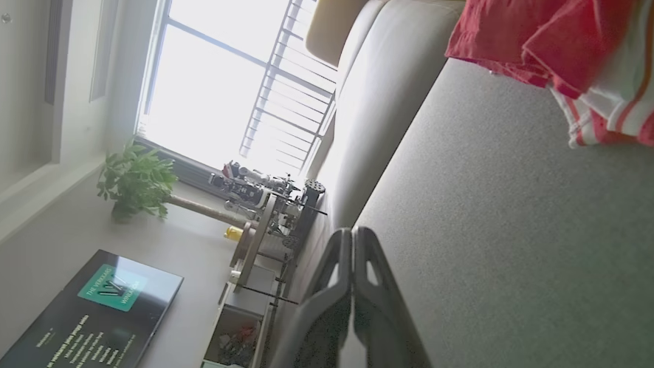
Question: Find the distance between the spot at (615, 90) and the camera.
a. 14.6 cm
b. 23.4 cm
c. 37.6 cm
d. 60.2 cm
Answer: a. 14.6 cm

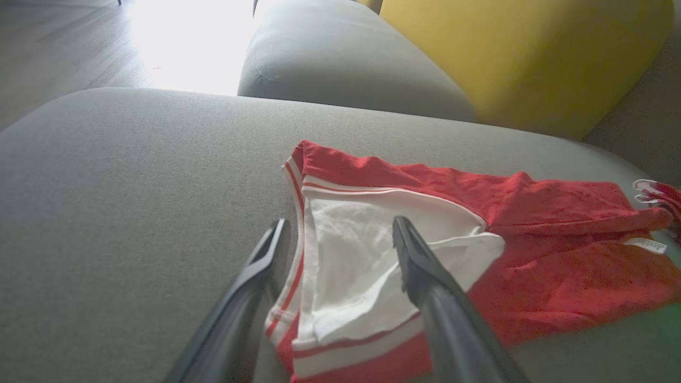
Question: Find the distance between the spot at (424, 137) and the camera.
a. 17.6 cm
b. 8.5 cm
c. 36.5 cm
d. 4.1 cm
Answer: c. 36.5 cm

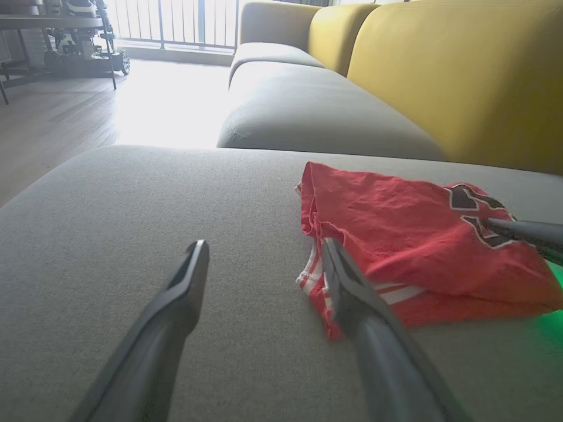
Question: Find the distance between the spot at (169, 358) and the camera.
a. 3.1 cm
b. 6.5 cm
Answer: b. 6.5 cm

